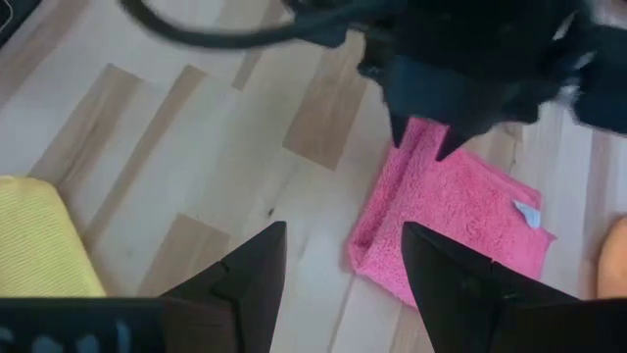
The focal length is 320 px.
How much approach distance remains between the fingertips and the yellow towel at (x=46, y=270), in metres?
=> 0.053 m from the fingertips.
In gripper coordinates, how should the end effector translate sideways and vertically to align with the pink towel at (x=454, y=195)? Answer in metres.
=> To center the pink towel at (x=454, y=195) on the tool axis, the gripper moves 0.110 m right and 0.055 m down.
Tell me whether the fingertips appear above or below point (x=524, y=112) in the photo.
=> In the photo, the fingertips are below point (x=524, y=112).
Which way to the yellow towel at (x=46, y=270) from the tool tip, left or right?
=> left
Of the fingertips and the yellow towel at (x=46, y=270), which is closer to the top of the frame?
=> The fingertips are closer to the top edge than the yellow towel at (x=46, y=270).
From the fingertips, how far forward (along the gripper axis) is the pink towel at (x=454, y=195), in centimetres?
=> Estimated 15.8 cm.
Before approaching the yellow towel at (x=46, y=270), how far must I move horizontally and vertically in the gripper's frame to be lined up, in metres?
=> The gripper should go 0.163 m left and 0.056 m down.
